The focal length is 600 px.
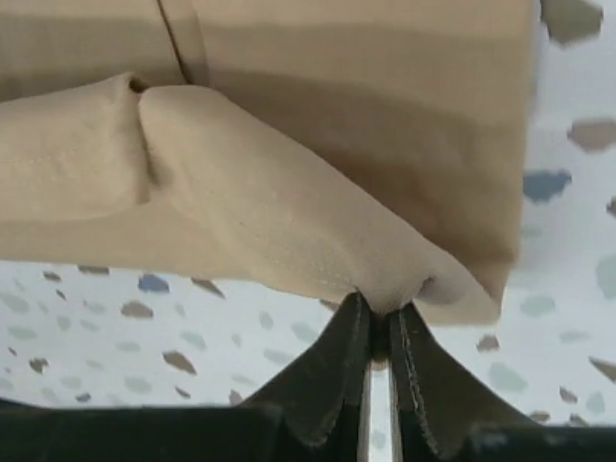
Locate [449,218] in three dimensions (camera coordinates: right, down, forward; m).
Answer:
(0.050, -0.004, 0.210)

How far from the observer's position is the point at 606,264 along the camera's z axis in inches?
8.05

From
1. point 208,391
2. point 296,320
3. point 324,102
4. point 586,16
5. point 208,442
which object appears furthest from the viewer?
point 208,391

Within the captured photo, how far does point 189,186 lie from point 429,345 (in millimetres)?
108

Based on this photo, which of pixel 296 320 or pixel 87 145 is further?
pixel 296 320

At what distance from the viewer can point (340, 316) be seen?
126 mm

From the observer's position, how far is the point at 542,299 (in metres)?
0.224

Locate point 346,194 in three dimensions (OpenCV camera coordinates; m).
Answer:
(0.010, -0.009, 0.149)

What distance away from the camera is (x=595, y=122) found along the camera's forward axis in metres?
0.176

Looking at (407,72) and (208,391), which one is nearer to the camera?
(407,72)

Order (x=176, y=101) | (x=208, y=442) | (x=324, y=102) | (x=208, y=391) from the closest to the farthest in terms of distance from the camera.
(x=208, y=442), (x=176, y=101), (x=324, y=102), (x=208, y=391)

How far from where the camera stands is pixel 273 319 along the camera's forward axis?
286 mm

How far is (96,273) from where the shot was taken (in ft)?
1.017

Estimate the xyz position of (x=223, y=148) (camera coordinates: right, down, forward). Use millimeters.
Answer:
(-23, -22, 169)

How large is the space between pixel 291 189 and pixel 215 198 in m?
0.032

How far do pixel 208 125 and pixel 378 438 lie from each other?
0.690ft

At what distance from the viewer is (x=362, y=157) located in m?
0.208

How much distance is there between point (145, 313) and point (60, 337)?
75 mm

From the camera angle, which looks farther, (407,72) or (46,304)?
(46,304)

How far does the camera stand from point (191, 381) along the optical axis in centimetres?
34.3

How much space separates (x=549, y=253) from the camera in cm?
21.0

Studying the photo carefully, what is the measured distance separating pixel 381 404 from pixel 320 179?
179 mm

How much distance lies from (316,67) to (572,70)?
8.1cm
